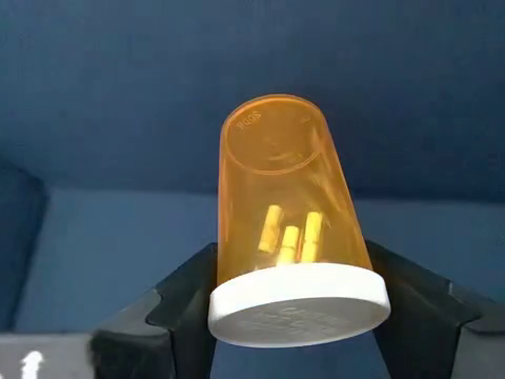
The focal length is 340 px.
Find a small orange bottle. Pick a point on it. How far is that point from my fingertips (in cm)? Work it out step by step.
Where the fingertips would meet: pixel (286, 253), depth ≈ 11.0 cm
Small orange bottle: pixel (300, 296), depth ≈ 6.8 cm
Forward = object depth - fingertip depth = 6.8 - 11.0 = -4.2 cm
Right of the fingertips ≈ -0.1 cm
Down from the fingertips ≈ 0.1 cm
Straight-line distance = √(forward² + right² + down²) = √((-4.2)² + (-0.1)² + 0.1²) = 4.2 cm
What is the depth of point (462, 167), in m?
0.159
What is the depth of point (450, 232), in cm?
18.4
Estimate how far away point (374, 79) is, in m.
0.113
